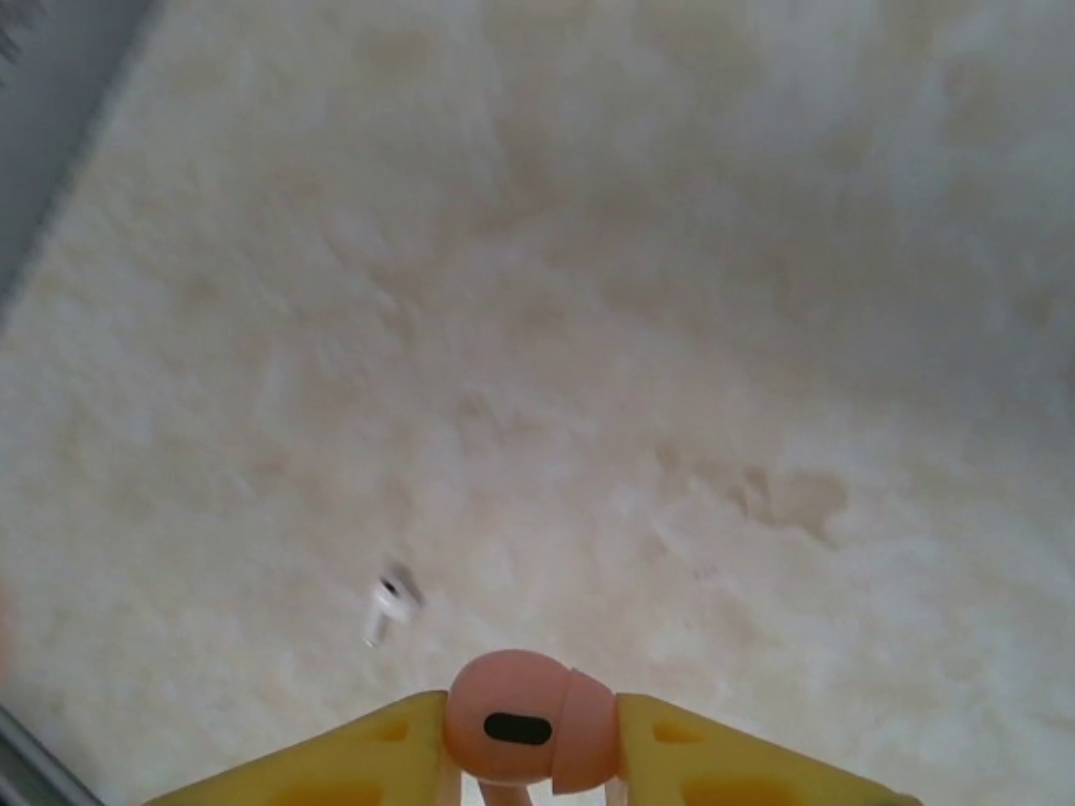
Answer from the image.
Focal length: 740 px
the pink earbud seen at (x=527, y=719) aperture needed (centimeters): 2
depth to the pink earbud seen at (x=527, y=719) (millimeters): 78
